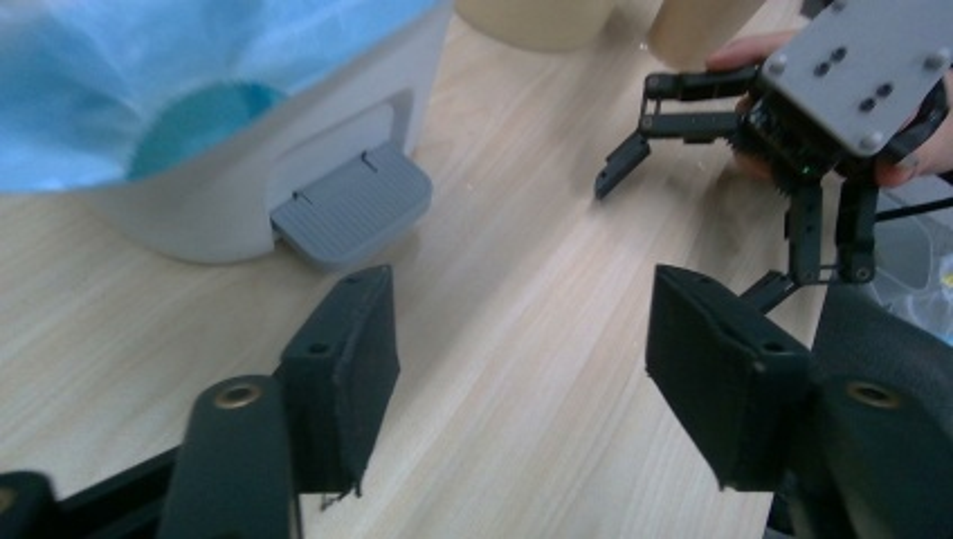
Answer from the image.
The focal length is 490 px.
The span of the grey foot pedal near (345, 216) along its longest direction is 6.7 cm.
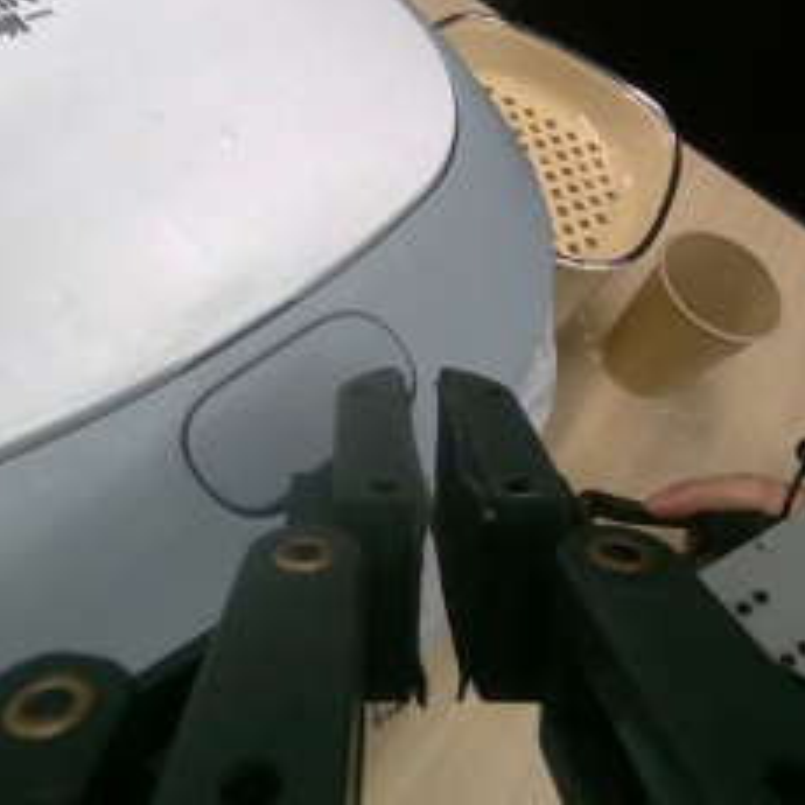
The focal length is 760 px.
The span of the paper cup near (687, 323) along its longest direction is 9.9 cm.
